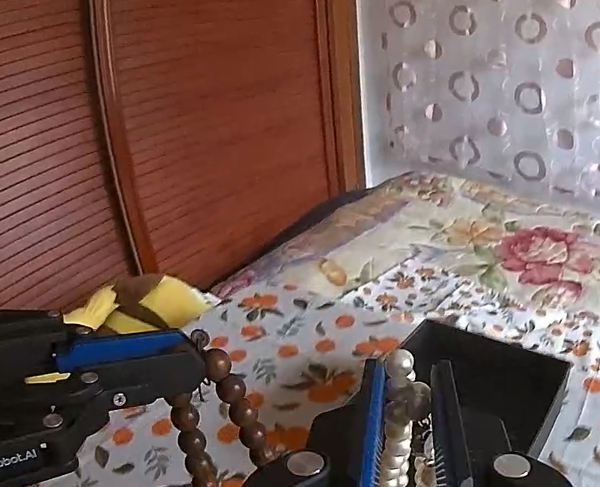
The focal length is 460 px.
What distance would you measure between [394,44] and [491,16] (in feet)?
1.728

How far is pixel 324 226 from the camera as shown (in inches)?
48.54

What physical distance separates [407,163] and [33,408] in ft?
7.734

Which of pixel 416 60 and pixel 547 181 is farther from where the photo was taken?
pixel 416 60

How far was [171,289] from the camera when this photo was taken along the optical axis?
0.721m

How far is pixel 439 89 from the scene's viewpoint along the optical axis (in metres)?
2.067

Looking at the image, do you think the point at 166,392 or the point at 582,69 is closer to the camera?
the point at 166,392

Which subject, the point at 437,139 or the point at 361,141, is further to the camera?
the point at 361,141

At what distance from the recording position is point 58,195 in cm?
84.7

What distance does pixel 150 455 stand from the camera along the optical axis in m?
0.348

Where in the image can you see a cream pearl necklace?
[407, 474]

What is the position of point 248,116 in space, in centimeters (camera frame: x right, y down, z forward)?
(-14.1, -32.3, 115.5)

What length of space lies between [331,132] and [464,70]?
3.154 feet

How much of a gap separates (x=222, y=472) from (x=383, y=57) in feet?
7.311

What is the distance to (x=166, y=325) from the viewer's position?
2.212 ft

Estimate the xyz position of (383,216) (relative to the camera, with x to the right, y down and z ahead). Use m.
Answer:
(0.231, -0.076, 1.273)

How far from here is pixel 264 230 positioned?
50.41 inches

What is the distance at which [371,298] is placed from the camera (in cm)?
96.8
